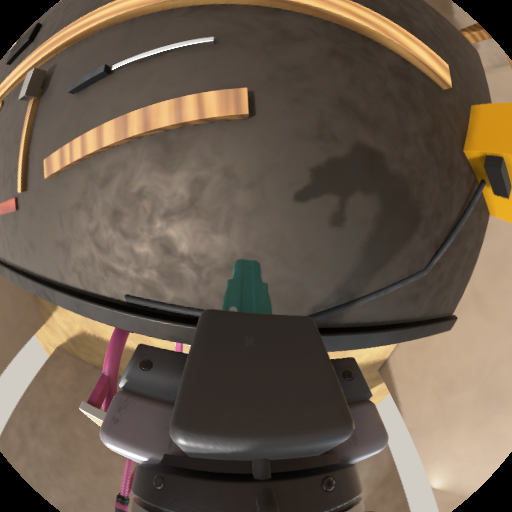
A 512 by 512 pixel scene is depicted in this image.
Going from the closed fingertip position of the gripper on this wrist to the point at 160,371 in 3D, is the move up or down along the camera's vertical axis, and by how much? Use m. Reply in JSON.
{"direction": "down", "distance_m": 0.025}

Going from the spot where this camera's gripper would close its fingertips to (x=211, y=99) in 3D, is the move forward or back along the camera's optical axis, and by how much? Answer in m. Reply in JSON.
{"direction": "forward", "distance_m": 0.059}

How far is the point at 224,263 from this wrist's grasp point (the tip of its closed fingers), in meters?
0.199

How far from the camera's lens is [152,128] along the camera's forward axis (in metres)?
0.238

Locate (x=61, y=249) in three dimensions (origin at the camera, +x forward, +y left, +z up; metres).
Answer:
(0.333, 0.520, 0.017)

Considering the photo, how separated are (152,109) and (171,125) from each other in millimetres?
52

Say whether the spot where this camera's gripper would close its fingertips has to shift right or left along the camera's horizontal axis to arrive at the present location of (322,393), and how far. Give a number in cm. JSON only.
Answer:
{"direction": "right", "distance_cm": 2.0}

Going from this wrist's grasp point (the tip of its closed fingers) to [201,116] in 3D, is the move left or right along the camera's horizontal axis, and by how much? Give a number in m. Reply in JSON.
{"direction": "left", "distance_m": 0.076}

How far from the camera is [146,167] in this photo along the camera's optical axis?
286 millimetres

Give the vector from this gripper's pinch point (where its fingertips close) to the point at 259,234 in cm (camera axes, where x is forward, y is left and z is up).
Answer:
(17.3, -1.4, 4.9)

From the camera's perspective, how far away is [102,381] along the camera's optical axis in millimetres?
310

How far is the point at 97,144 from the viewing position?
234 mm

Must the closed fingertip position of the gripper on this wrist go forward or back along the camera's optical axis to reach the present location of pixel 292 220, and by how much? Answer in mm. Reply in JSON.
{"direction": "forward", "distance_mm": 165}

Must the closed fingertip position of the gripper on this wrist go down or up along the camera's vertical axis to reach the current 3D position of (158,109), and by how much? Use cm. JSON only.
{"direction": "up", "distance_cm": 25.1}

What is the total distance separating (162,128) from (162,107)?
3.8 centimetres

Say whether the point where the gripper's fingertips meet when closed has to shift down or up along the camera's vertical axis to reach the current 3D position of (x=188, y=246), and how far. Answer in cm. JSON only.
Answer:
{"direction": "up", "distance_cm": 2.8}

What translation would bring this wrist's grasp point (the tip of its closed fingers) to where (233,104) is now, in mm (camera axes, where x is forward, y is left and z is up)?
(65, 27, 243)

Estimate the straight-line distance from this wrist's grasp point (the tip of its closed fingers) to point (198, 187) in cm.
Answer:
20.8

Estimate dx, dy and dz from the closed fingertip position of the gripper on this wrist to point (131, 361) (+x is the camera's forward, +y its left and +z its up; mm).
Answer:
(-121, 32, -23)

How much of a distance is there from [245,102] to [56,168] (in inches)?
16.99
